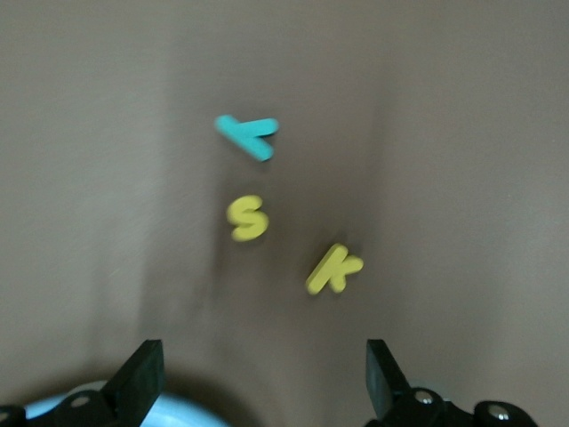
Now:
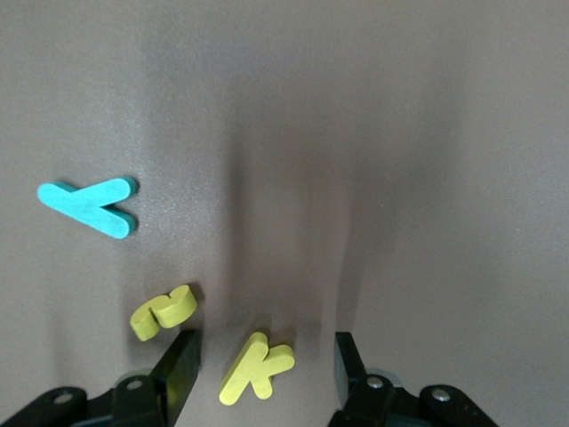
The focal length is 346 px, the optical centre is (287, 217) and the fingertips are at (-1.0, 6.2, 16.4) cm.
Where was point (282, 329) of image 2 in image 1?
[353, 244]
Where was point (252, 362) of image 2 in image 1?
[334, 262]
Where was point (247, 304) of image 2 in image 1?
[334, 221]
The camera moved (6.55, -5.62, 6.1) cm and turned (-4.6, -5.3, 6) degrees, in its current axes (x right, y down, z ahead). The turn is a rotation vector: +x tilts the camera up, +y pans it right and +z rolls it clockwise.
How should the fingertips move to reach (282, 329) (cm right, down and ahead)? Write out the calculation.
In image 1: (353, 244)
Lens distortion: small
Without the rotation = (353, 244) rotated by (4.6, 5.3, -6) degrees = (388, 208)
Disparity in y = 208 - 329 = -121 px
Pixels from centre = 208 - 217 = -9 px
Depth = (focal length · move down - pixels from centre · move ahead) / disparity = (346 · (-5.62) - (-9) · 6.1) / (-121) = (-1944.52 - (-54.9)) / (-121) = -1889.62 / (-121) = 15.6 cm
Right of the camera = (x - centre x) · depth / focal length = (282 - 287) · 15.6 / 346 = -0.2 cm
Down from the camera = (y - centre y) · depth / focal length = (329 - 217) · 15.6 / 346 = 5.0 cm
From the fingertips = (right, down, depth) - fingertips = (-0.2, 5.0, 15.6) - (-1.0, 6.2, 16.4) = (0.8, -1.2, -0.8) cm
Between the fingers? maybe
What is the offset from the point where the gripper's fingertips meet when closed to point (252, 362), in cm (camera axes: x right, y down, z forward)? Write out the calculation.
In image 1: (334, 262)
Lens distortion: small
Without the rotation = (334, 262) rotated by (4.6, 5.3, -6) degrees = (370, 228)
Disparity in y = 228 - 362 = -134 px
Pixels from centre = 228 - 217 = 11 px
Depth = (focal length · move down - pixels from centre · move ahead) / disparity = (346 · (-5.62) - 11 · 6.1) / (-134) = (-1944.52 - 67.1) / (-134) = -2011.62 / (-134) = 15.0 cm
Right of the camera = (x - centre x) · depth / focal length = (252 - 287) · 15.0 / 346 = -1.5 cm
Down from the camera = (y - centre y) · depth / focal length = (362 - 217) · 15.0 / 346 = 6.3 cm
From the fingertips = (right, down, depth) - fingertips = (-1.5, 6.3, 15.0) - (-1.0, 6.2, 16.4) = (-0.5, 0.1, -1.4) cm
Between the fingers? yes
